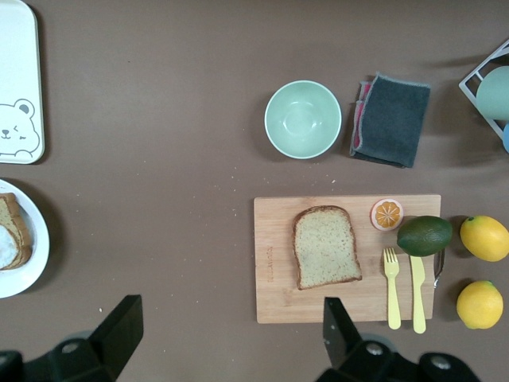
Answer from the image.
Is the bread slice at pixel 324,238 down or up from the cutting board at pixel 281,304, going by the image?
up
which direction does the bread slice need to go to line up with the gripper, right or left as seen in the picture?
left
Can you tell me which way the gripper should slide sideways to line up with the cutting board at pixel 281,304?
right
